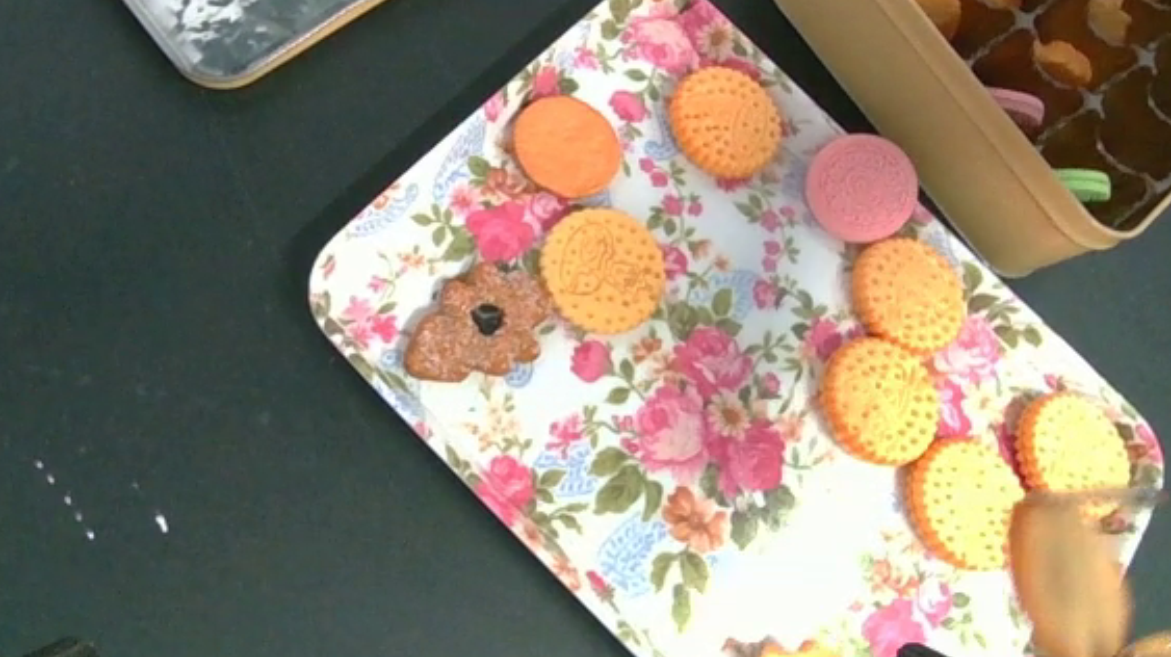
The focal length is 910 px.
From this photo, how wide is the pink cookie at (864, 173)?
1.8 in.

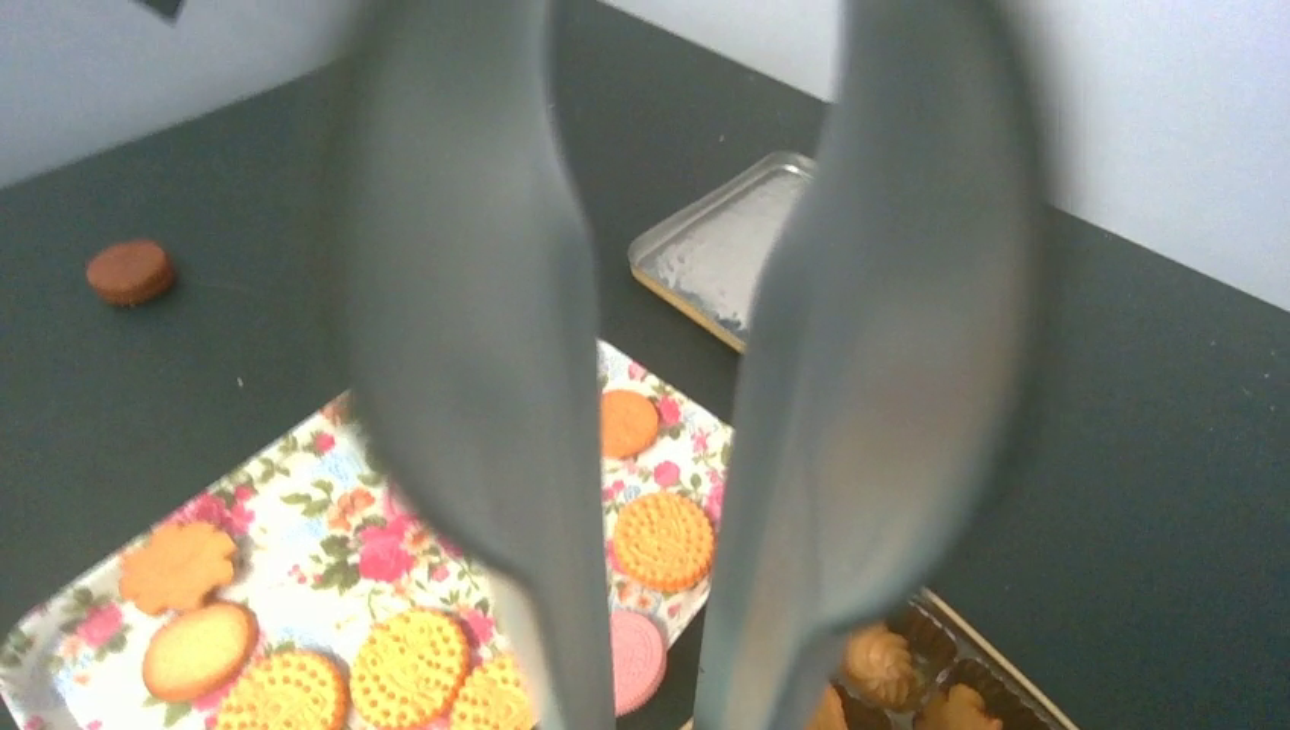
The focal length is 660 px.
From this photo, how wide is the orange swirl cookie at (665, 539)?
1.9 in.

